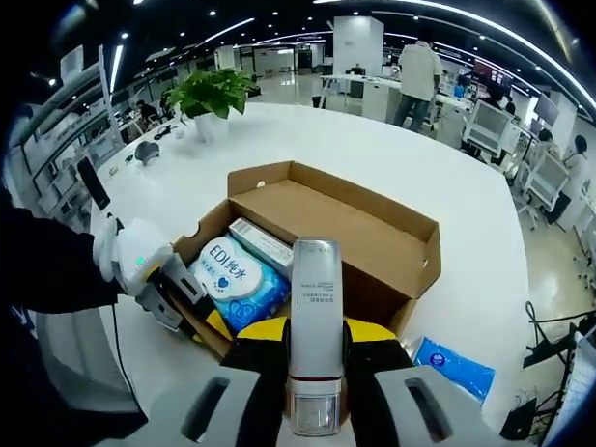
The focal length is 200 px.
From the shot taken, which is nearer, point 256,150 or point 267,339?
point 267,339

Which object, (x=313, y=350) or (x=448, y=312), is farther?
(x=448, y=312)

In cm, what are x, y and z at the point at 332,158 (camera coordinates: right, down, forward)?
(9.6, -18.3, 54.8)

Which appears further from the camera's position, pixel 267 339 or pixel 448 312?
pixel 448 312

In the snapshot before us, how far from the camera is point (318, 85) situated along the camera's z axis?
14.865 feet

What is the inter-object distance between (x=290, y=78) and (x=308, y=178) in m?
6.51

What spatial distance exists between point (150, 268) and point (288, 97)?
17.320ft

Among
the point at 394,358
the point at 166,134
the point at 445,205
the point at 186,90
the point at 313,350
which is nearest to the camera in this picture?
the point at 394,358

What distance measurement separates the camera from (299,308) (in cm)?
10.0

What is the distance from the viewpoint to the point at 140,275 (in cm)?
14.0

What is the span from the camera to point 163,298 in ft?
0.63

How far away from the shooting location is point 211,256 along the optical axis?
0.27m

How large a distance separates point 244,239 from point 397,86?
10.317ft

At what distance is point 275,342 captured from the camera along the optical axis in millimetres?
77

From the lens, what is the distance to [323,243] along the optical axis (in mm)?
118

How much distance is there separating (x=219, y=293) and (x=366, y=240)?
0.20m

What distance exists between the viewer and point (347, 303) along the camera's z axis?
0.841 ft

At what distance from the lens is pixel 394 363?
0.189 feet

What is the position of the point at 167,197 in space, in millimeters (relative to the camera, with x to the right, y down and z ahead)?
(-372, -76, 492)

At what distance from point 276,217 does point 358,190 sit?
0.15m

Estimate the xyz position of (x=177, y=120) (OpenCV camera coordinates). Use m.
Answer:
(-0.978, -0.830, 1.270)

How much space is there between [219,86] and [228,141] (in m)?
0.23

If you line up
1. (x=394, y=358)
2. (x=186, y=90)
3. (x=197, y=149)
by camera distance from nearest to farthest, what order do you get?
1. (x=394, y=358)
2. (x=186, y=90)
3. (x=197, y=149)
